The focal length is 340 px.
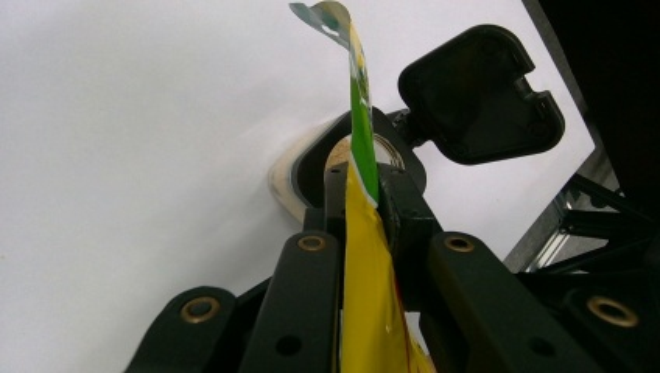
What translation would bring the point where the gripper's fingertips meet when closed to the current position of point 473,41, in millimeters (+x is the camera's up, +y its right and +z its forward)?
(69, 57, 44)

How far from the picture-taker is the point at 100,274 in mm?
223

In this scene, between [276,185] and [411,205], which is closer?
[411,205]

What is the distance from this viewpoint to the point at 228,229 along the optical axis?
25.4 centimetres

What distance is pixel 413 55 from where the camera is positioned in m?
0.317

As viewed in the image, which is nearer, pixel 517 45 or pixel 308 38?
pixel 517 45

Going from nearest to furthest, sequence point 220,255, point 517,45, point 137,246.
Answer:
point 517,45 → point 137,246 → point 220,255

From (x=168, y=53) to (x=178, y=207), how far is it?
0.359ft

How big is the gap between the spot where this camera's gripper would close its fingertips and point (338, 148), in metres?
0.093

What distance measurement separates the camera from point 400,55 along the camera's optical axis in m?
0.312

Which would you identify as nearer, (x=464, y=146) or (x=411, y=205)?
(x=411, y=205)

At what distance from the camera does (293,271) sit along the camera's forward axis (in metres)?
0.067

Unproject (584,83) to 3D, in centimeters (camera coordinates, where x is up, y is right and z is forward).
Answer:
(36.6, 89.6, 118.0)

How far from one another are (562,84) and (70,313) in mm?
519

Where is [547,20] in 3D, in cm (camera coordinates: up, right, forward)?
(59.5, 77.8, 120.0)

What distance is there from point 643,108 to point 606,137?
0.182 meters

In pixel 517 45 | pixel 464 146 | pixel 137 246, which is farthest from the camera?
pixel 137 246

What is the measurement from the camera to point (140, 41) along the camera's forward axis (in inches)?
9.09

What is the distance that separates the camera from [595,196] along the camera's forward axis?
125.7cm

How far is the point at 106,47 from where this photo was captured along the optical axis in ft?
0.732

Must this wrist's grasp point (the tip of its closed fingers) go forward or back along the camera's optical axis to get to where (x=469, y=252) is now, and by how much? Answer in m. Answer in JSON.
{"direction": "back", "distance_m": 0.040}

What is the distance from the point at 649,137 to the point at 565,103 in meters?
1.048

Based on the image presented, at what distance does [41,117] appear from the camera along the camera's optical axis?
0.689ft

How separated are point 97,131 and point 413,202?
22.3 centimetres

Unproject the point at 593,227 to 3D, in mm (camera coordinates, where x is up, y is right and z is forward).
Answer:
(-160, 1032, 1310)

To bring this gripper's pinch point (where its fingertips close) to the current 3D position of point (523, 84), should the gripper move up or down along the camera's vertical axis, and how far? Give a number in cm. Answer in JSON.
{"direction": "up", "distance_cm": 5.0}

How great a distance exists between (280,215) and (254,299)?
0.200 metres
